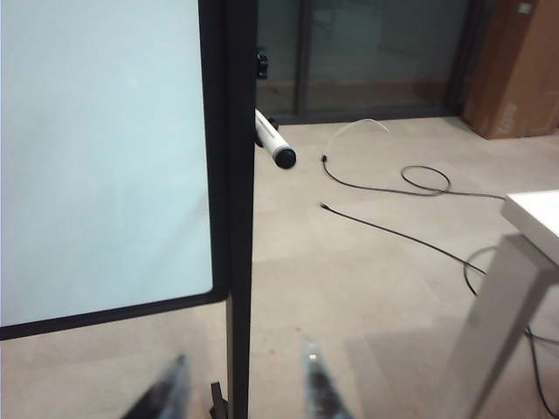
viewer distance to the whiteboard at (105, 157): 29 centimeters
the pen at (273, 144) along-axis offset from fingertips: 19 centimeters
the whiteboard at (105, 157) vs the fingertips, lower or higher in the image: Higher
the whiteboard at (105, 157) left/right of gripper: Left
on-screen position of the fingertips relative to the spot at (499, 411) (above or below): Above
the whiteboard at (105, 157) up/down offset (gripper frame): 4 centimeters down
